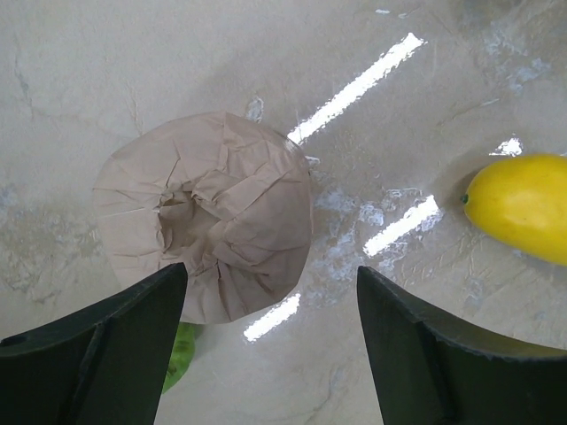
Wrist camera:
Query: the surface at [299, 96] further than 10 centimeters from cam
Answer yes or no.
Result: Yes
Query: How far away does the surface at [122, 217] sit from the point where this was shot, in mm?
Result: 162 millimeters
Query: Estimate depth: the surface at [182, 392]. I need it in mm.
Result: 304 millimeters
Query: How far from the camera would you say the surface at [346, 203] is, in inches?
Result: 10.4 inches
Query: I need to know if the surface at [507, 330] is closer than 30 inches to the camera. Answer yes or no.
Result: Yes
